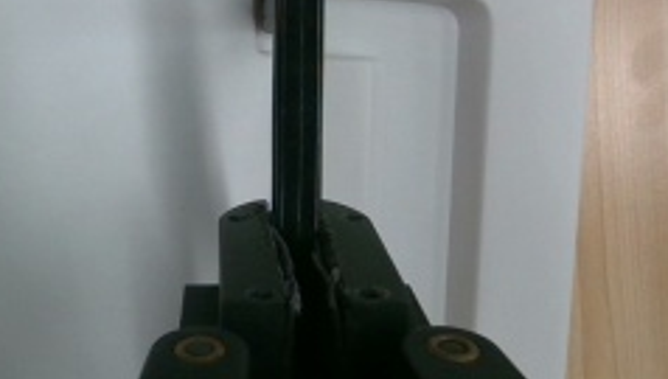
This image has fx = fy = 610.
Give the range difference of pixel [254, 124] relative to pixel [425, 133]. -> Just about -2.6 cm.
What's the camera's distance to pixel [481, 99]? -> Estimated at 19.8 cm.
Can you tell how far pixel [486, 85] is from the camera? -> It's 19.9 cm away.
